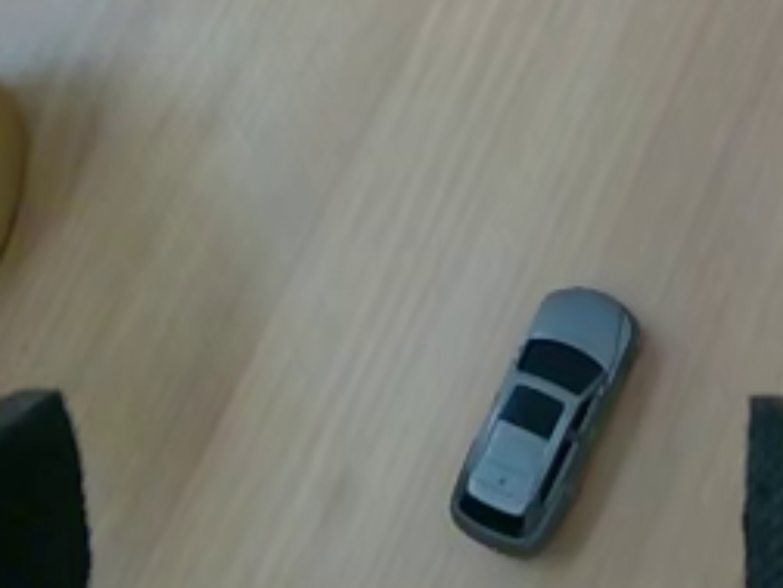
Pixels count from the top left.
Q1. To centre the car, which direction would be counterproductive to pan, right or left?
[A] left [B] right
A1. [A]

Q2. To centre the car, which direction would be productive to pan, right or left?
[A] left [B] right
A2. [B]

